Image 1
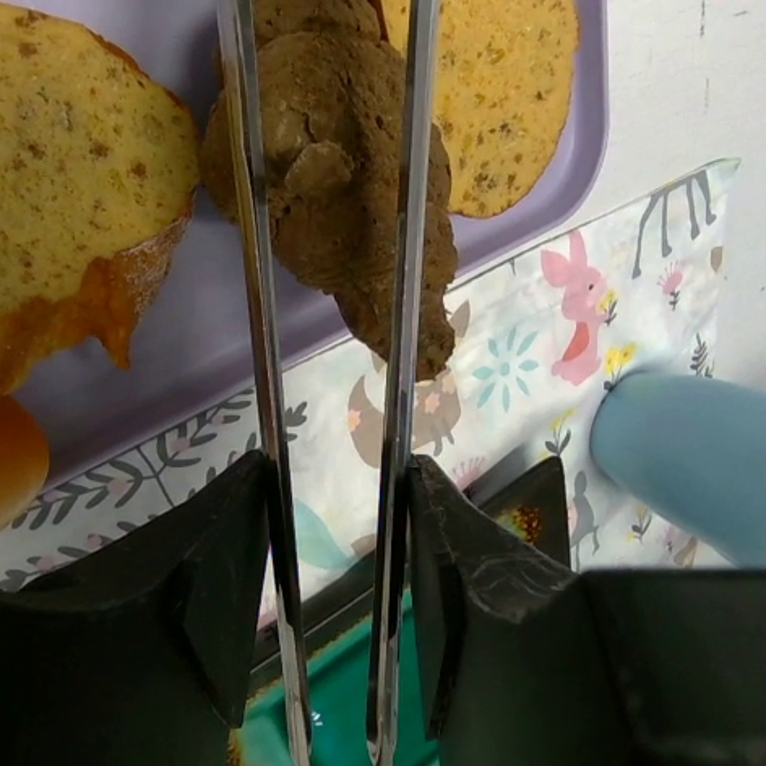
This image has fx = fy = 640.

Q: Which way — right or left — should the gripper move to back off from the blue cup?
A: left
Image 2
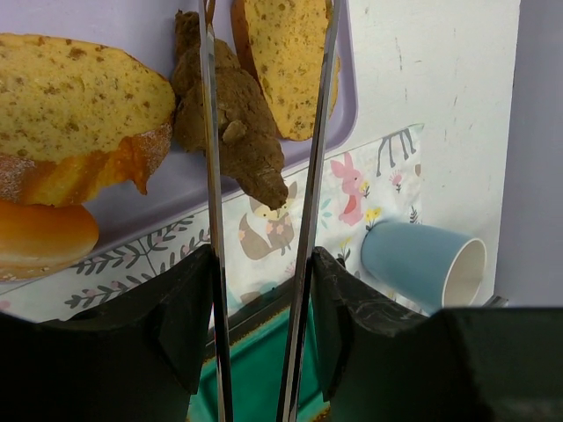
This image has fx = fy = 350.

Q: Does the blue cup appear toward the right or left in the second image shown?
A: right
